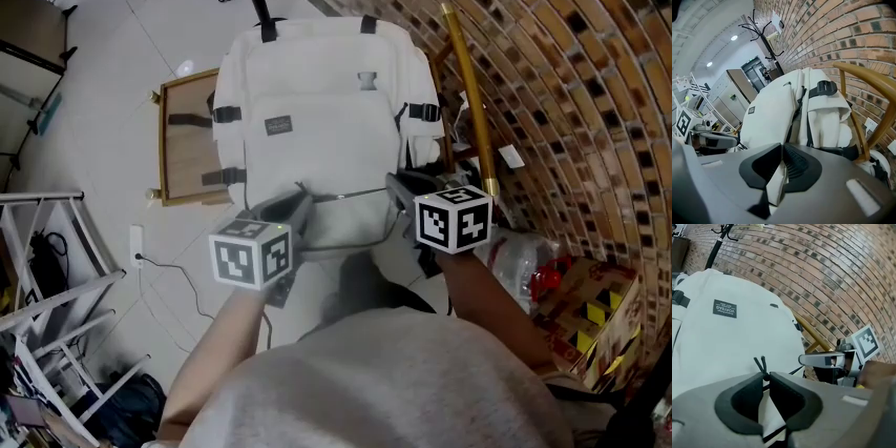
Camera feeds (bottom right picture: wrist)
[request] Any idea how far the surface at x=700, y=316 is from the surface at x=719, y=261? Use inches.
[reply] 48.0 inches
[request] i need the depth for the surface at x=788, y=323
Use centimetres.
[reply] 24.6 centimetres
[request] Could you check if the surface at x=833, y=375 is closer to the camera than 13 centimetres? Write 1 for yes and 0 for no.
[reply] 0
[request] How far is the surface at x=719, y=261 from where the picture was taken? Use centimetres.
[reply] 61.4 centimetres
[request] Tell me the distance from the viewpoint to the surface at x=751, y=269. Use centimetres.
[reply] 60.7 centimetres
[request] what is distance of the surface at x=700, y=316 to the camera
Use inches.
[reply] 3.3 inches
